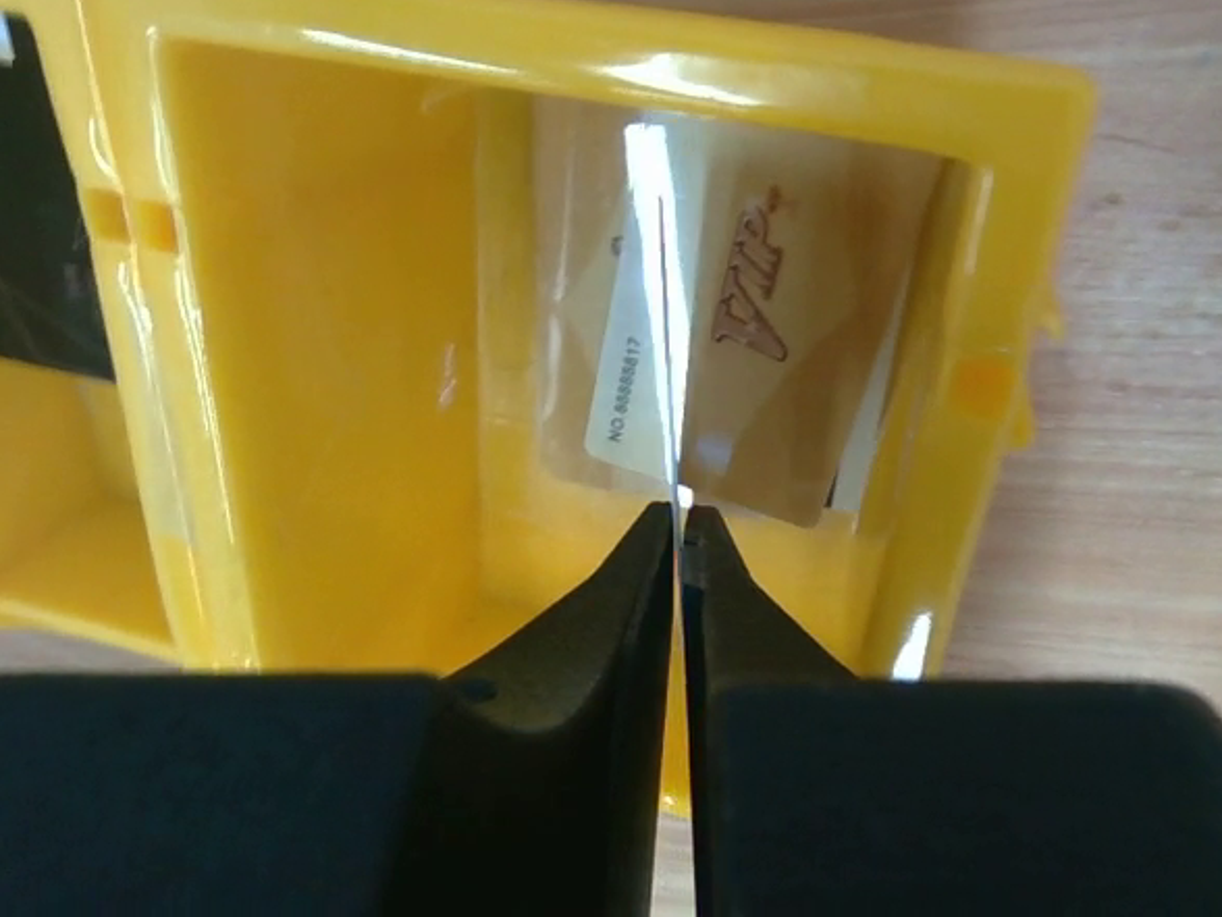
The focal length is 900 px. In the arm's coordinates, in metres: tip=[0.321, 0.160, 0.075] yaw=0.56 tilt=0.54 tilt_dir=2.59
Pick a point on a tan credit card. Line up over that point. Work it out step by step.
Tan credit card: pixel (782, 333)
Going straight down, the gripper lands at: (745, 429)
Offset right in the image: about 0.007 m
Offset up in the image: about 0.021 m
Image right, in the arm's axes = (cos(yaw), sin(yaw)) = (cos(0.56), sin(0.56)) = (0.847, 0.531)
Image up, in the arm's axes = (-sin(yaw), cos(yaw)) = (-0.531, 0.847)
Move = offset right * image right + offset up * image up = 0.007 * (0.847, 0.531) + 0.021 * (-0.531, 0.847) = (-0.005, 0.022) m
New position = tip + move = (0.321, 0.160) + (-0.005, 0.022) = (0.316, 0.182) m
Length of the move = sqrt((-0.005)^2 + 0.022^2) = 0.023 m
Lined up to begin with (within 0.02 m)? 0.023 >= 0.02, so no
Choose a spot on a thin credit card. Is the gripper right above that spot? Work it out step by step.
Thin credit card: pixel (661, 273)
Going straight down, the gripper lands at: (745, 429)
Offset right in the image: about -0.018 m
Offset up in the image: about 0.032 m
Image right, in the arm's axes = (cos(yaw), sin(yaw)) = (cos(0.56), sin(0.56)) = (0.847, 0.531)
Image up, in the arm's axes = (-sin(yaw), cos(yaw)) = (-0.531, 0.847)
Move = offset right * image right + offset up * image up = -0.018 * (0.847, 0.531) + 0.032 * (-0.531, 0.847) = (-0.032, 0.018) m
New position = tip + move = (0.321, 0.160) + (-0.032, 0.018) = (0.289, 0.178) m
Length of the move = sqrt((-0.032)^2 + 0.018^2) = 0.037 m
Lined up (within 0.02 m)? 0.037 >= 0.02, so no
